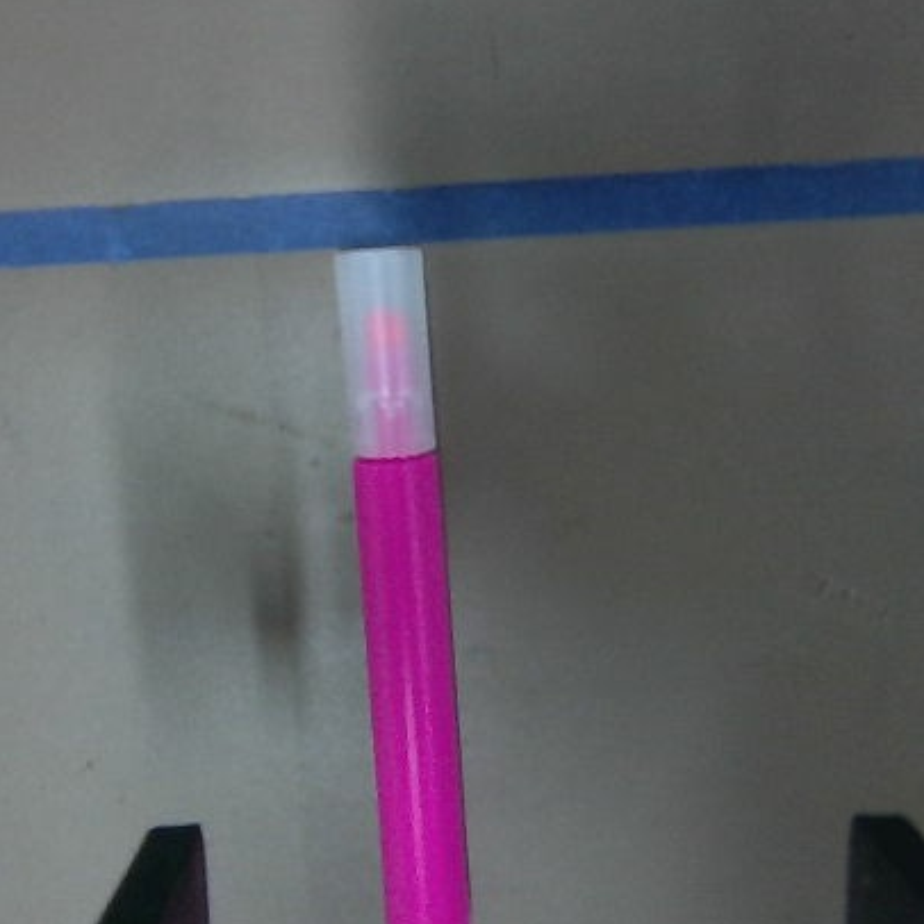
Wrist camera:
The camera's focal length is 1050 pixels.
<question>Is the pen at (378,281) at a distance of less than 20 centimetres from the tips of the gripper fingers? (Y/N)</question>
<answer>Y</answer>
